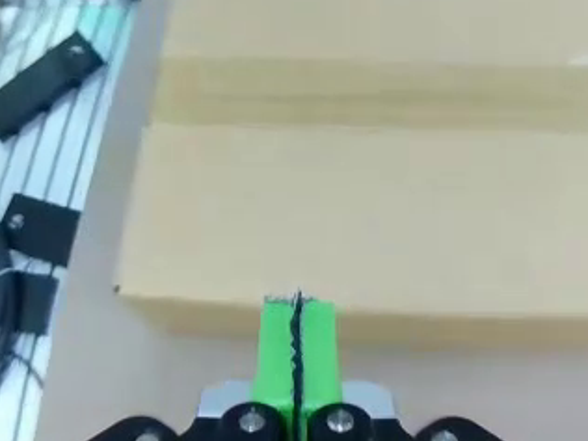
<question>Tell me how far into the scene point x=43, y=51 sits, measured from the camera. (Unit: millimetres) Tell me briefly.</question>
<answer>About 746 mm from the camera.</answer>
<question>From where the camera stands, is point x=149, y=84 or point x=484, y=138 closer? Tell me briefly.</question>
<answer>Point x=484, y=138, it seems.</answer>
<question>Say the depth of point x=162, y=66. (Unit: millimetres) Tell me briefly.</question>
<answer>Approximately 414 mm.</answer>
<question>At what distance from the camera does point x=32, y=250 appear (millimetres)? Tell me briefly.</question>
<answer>About 647 mm.</answer>
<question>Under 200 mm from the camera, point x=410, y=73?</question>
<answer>No.</answer>
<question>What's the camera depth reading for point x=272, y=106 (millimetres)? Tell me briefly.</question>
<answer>Close to 393 mm.</answer>
